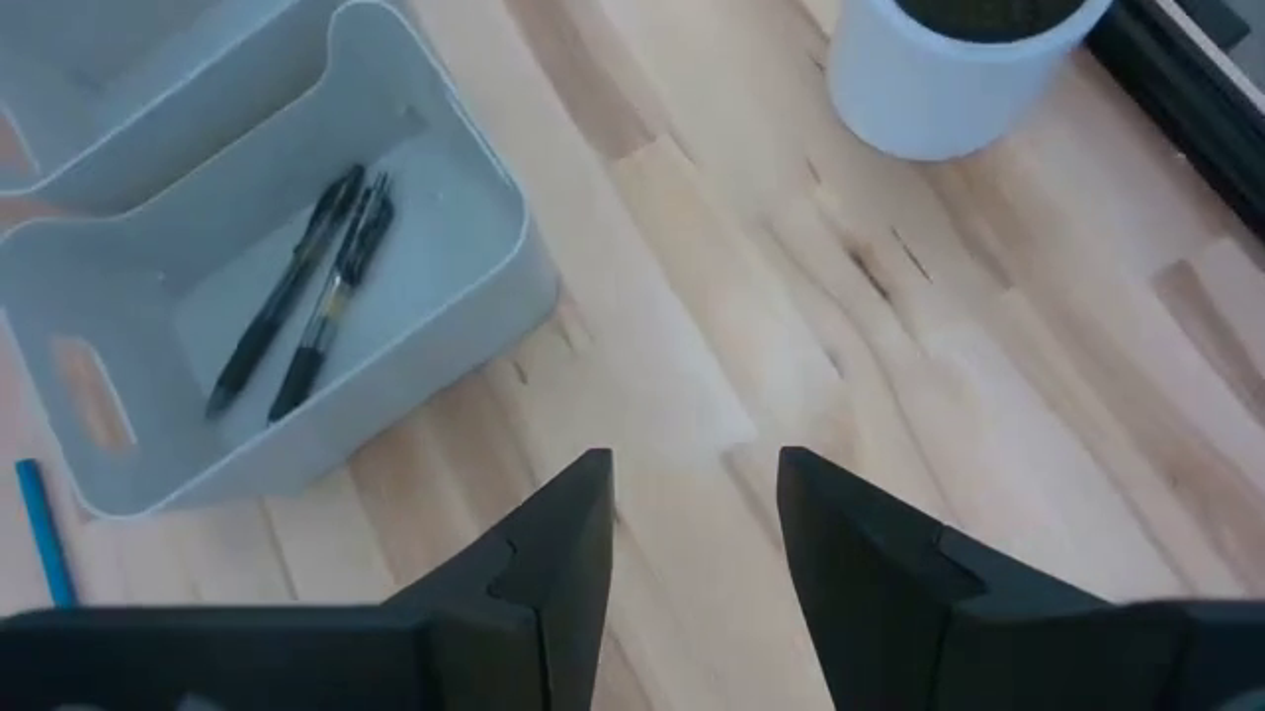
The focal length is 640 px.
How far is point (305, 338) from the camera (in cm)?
30.7
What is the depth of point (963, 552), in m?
0.068
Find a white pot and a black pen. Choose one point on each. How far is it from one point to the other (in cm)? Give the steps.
White pot: pixel (933, 91), depth ≈ 25.4 cm
Black pen: pixel (337, 200), depth ≈ 32.0 cm
Gap across the image ≈ 26.9 cm
Depth gap = 32.0 - 25.4 = 6.6 cm
Total distance = √(gap across the image² + depth gap²) = √(26.9² + 6.6²) = 27.7 cm
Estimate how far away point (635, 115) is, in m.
0.325
